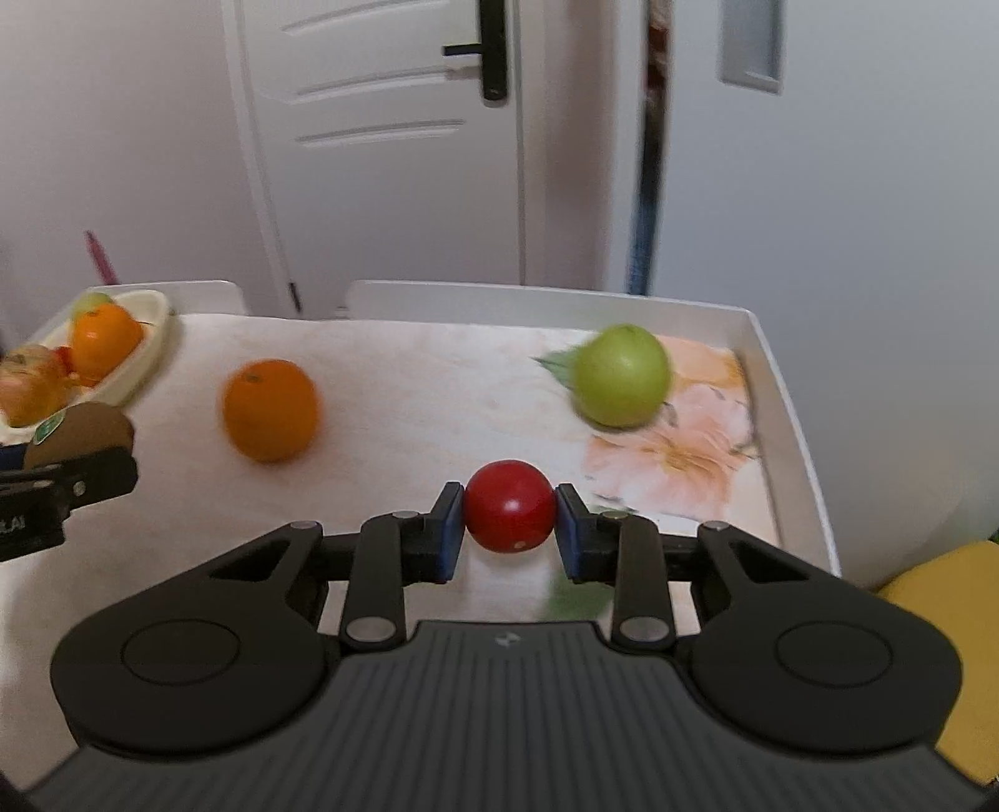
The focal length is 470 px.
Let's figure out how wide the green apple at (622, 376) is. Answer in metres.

~0.049 metres

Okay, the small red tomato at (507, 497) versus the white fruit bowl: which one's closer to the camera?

the small red tomato

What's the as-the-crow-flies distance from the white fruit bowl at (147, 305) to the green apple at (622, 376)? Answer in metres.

~0.414 metres

